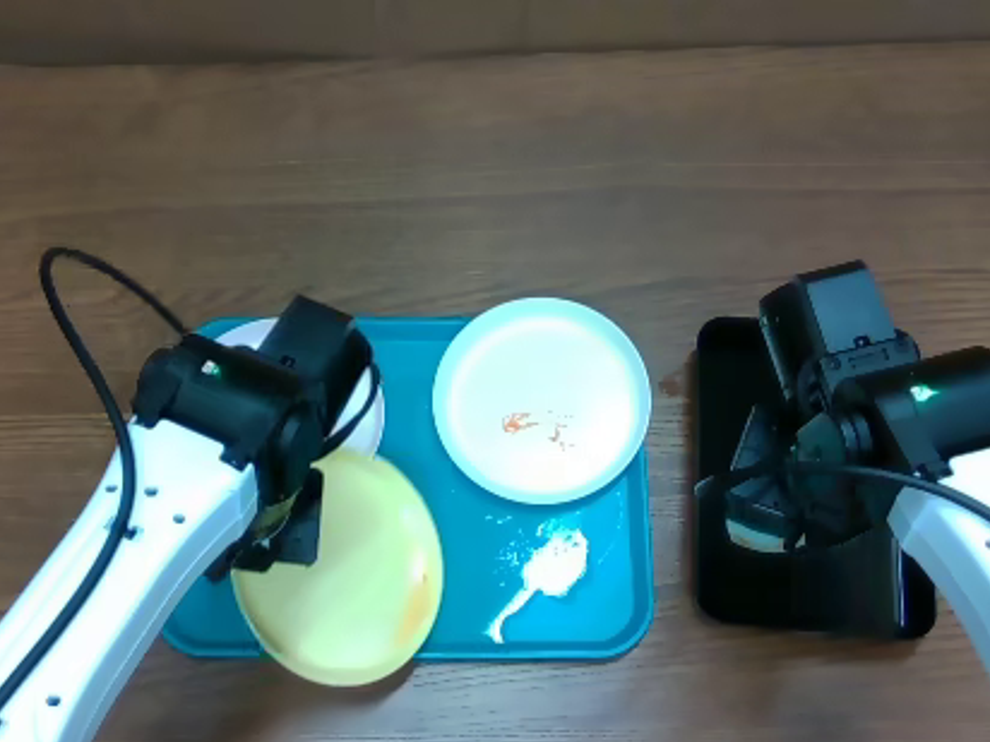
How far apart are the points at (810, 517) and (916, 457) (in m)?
0.186
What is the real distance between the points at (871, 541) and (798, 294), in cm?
17.5
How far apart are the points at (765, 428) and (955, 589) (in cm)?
21.5
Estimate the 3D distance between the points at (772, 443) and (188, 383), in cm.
37.3
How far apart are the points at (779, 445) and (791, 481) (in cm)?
3.9
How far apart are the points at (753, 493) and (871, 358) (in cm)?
14.0
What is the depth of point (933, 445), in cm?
48.9
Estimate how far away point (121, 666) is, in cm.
46.4
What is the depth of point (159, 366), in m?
0.523
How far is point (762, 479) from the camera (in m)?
0.685
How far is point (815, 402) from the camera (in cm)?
60.6
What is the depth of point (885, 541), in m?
0.668
